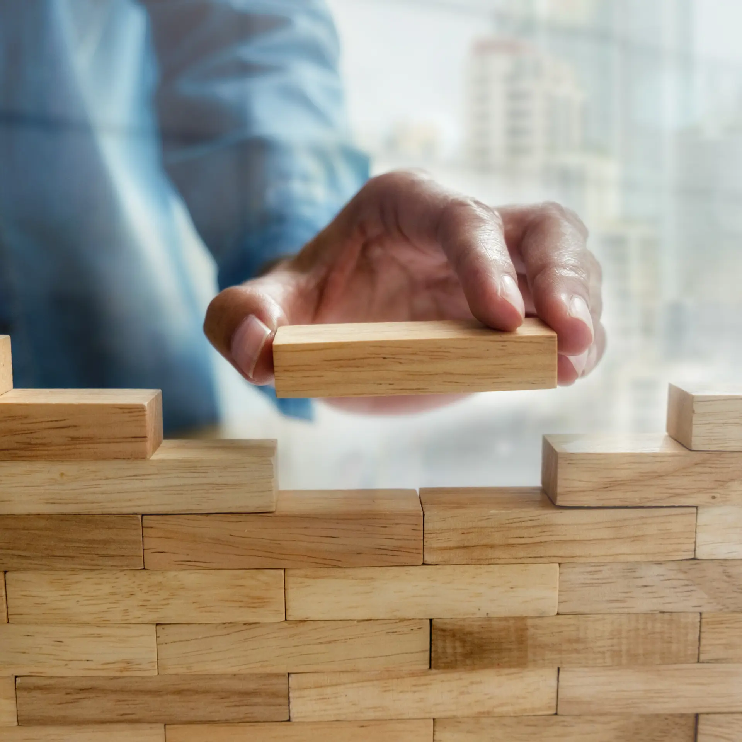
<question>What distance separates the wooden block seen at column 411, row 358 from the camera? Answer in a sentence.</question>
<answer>The camera is separated from the wooden block seen at column 411, row 358 by 25.2 centimetres.</answer>
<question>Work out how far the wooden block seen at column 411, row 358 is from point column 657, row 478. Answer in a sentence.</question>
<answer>distance from the wooden block seen at column 411, row 358 to point column 657, row 478 is roughly 8.3 centimetres</answer>
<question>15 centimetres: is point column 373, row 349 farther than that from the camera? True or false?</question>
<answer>true</answer>
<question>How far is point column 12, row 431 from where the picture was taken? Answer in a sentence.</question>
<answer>Point column 12, row 431 is at a depth of 26.9 centimetres.</answer>
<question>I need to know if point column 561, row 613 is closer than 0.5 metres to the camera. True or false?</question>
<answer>true</answer>
